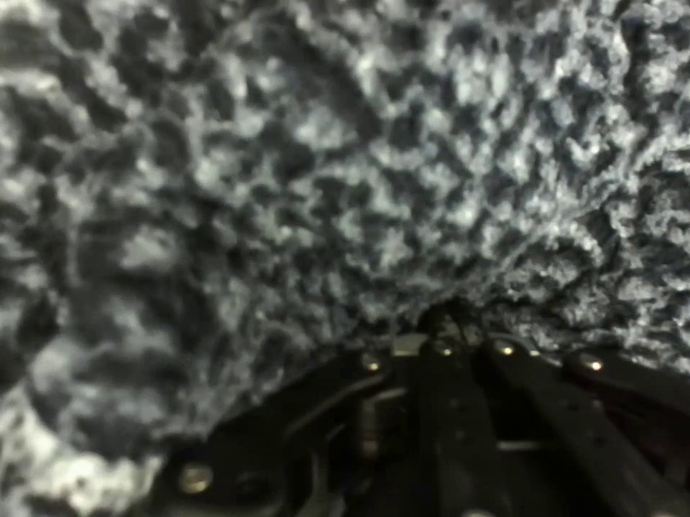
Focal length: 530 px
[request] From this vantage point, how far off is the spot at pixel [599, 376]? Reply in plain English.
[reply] Somewhere near 0.113 metres.
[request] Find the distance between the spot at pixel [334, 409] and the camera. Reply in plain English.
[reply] Close to 0.106 metres.
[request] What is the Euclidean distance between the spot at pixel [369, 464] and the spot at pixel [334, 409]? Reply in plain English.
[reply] Roughly 0.019 metres in a straight line.
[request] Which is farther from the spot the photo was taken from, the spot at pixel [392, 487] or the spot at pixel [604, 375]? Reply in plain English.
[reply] That's the spot at pixel [604, 375].
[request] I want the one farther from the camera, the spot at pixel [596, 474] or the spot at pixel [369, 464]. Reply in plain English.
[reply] Probably the spot at pixel [369, 464].
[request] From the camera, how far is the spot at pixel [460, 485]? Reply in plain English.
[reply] Looks like 0.075 metres.
